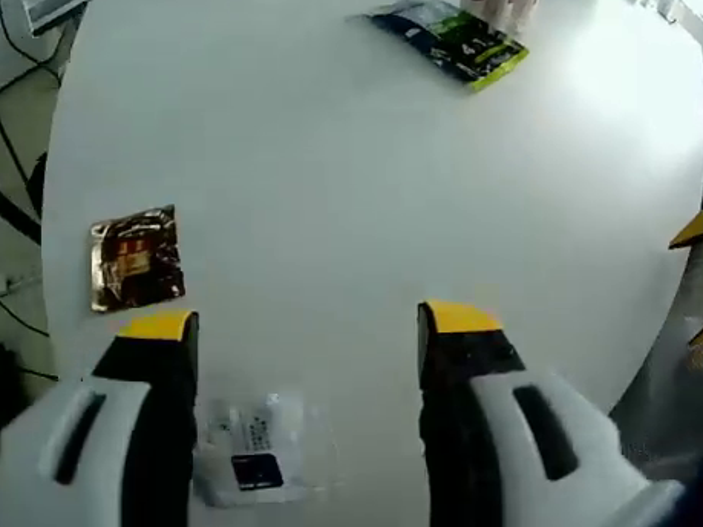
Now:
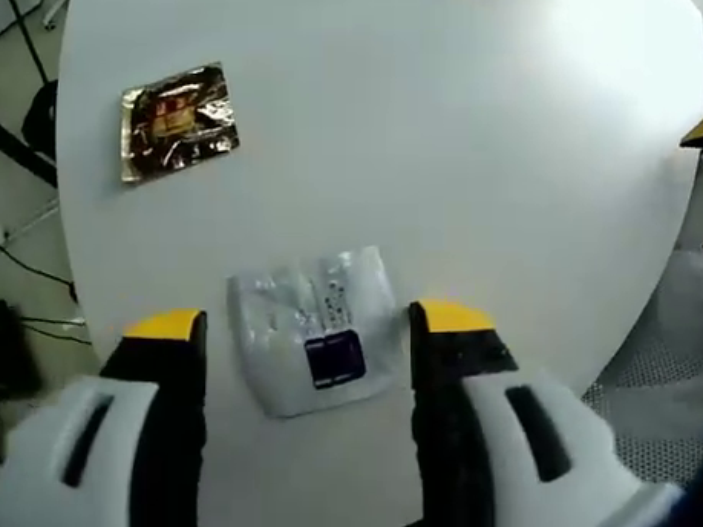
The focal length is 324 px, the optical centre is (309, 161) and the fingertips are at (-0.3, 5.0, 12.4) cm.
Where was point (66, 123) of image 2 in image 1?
[49, 242]
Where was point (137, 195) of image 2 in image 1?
[105, 321]
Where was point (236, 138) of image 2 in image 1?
[182, 288]
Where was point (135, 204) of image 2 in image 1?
[103, 330]
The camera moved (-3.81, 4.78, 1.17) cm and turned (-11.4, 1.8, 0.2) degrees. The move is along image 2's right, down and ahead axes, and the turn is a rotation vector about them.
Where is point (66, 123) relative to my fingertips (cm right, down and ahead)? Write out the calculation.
Same point in image 1: (49, 242)
Lens distortion: too large to triangulate
Depth by eye ≈ 16.3 cm
Right of the camera ≈ -15.5 cm
Down from the camera ≈ -2.4 cm
Offset = (right, down, depth) - fingertips = (-15.5, -2.4, 16.3) - (-0.3, 5.0, 12.4) = (-15.2, -7.4, 3.9) cm
Between the fingers? no
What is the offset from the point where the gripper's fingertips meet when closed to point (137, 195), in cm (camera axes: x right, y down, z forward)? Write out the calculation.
Same point in image 1: (105, 321)
Lens distortion: too large to triangulate
Depth by eye ≈ 14.2 cm
Right of the camera ≈ -8.5 cm
Down from the camera ≈ 1.7 cm
Offset = (right, down, depth) - fingertips = (-8.5, 1.7, 14.2) - (-0.3, 5.0, 12.4) = (-8.2, -3.3, 1.8) cm
Between the fingers? no
